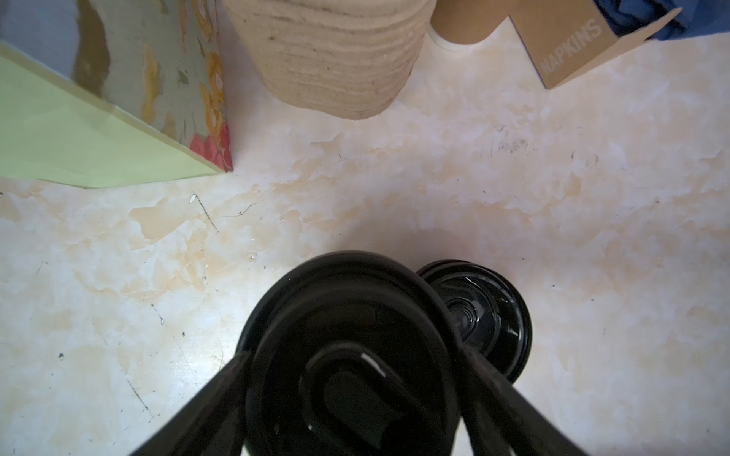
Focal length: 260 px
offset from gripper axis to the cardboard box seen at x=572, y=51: 0.17 metres to the right, then 0.11 metres up
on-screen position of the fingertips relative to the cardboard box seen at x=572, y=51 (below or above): below
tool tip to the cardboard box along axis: 0.16 metres
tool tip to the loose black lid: 0.14 metres
